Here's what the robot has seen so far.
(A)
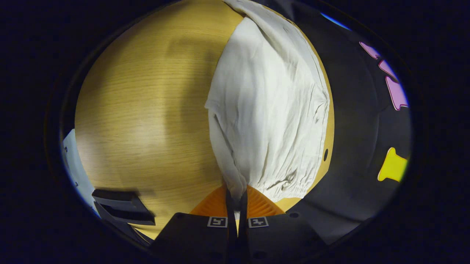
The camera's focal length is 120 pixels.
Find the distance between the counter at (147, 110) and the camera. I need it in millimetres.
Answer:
Approx. 86 mm.
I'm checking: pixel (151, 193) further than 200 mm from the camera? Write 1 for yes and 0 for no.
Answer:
0
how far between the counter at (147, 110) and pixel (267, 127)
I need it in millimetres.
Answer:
Approx. 151 mm.
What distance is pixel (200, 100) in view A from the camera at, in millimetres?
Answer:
Approx. 114 mm.
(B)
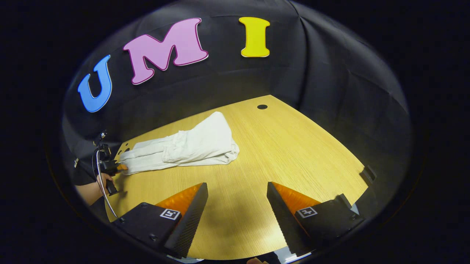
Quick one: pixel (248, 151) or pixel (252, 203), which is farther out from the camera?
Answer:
Pixel (248, 151).
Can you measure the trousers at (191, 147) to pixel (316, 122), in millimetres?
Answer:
Approx. 837 mm.
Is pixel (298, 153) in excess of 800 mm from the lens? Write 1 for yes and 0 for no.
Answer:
0
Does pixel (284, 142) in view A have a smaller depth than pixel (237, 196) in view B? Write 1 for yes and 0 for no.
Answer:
1
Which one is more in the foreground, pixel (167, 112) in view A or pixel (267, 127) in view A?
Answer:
Pixel (167, 112) in view A.
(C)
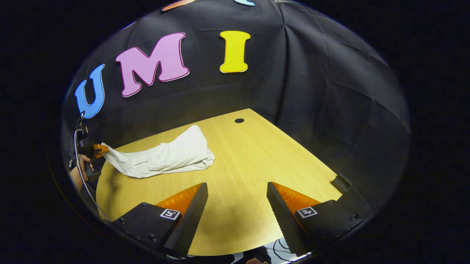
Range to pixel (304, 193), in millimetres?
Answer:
Approx. 264 mm.
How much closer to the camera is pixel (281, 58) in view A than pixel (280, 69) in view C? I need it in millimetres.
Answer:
451 mm.
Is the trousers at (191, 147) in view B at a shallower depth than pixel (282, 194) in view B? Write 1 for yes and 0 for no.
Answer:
0
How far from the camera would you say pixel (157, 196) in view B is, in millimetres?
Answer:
Approx. 271 mm.
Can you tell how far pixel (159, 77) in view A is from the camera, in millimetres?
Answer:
Approx. 85 mm.
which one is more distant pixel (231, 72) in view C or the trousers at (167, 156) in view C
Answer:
Pixel (231, 72) in view C.
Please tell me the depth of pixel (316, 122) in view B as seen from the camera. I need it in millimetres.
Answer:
Approx. 717 mm.
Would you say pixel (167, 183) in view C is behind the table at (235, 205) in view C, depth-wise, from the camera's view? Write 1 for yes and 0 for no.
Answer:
1
